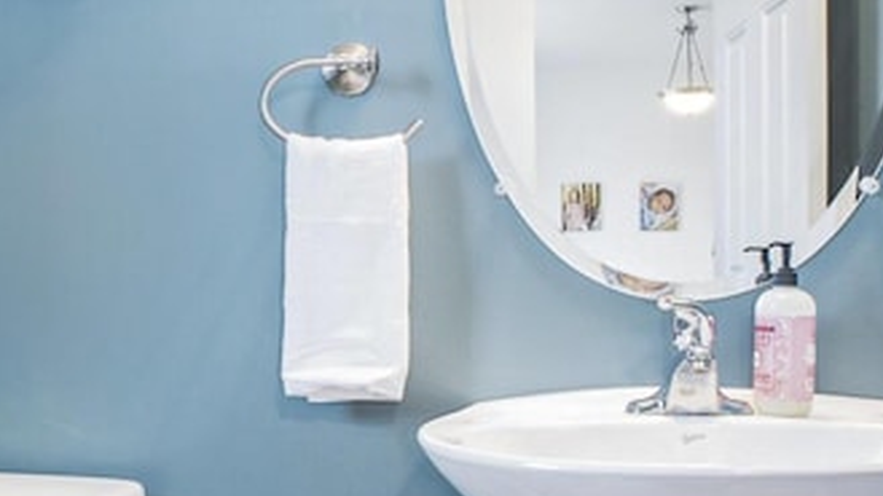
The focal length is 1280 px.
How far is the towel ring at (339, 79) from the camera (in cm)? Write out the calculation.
Opposite edges: (262, 121), (423, 123)
Physical size ≈ 21.4 cm
Size in the image = √((423 − 262)² + (123 − 121)²) = 161 px
Distance from the camera = focal length × physical size / size in the image = 1280 × 21.4 / 161 = 170.1 cm
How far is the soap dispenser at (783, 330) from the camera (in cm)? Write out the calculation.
Opposite edges: (788, 241), (782, 417)
Physical size ≈ 21.1 cm
Size in the image = √((788 − 782)² + (417 − 241)²) = 176 px
Distance from the camera = focal length × physical size / size in the image = 1280 × 21.1 / 176 = 153.5 cm
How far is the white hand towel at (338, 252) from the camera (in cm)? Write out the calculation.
Opposite edges: (346, 139), (345, 404)
Physical size ≈ 34.3 cm
Size in the image = √((346 − 345)² + (404 − 139)²) = 265 px
Distance from the camera = focal length × physical size / size in the image = 1280 × 34.3 / 265 = 165.7 cm
